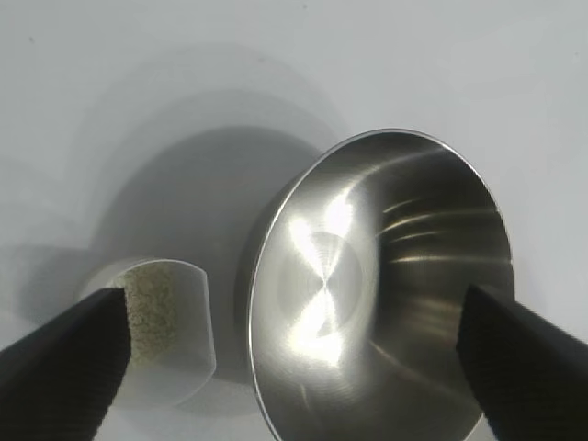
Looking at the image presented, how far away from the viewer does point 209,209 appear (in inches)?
13.22

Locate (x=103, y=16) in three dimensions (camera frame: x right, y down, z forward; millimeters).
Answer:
(-124, -121, 302)

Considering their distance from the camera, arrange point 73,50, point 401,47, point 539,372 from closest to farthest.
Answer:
point 539,372, point 73,50, point 401,47

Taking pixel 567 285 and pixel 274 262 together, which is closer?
pixel 274 262

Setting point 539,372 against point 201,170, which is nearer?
point 539,372

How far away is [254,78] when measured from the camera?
0.36 metres

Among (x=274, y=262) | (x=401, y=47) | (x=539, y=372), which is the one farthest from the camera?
(x=401, y=47)

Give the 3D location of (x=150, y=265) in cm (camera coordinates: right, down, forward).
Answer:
(-9.3, 3.5, 29.7)

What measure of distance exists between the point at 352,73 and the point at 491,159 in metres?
0.18

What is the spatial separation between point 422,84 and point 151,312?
31.0 centimetres

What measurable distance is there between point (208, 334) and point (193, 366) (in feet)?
0.07

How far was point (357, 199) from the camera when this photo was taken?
36.0 cm

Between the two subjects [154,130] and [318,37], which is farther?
[318,37]

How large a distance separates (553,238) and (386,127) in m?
0.25

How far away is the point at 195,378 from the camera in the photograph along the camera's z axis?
291 mm

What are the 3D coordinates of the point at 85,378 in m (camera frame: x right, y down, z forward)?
(-0.045, 0.036, 0.101)

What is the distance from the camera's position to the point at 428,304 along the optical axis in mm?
361

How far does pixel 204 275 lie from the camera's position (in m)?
0.31

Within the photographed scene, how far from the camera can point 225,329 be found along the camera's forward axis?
0.34 m

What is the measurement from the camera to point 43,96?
282mm

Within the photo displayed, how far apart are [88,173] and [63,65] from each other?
0.216 ft

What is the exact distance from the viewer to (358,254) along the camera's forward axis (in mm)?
374

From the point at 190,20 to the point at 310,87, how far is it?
0.344ft
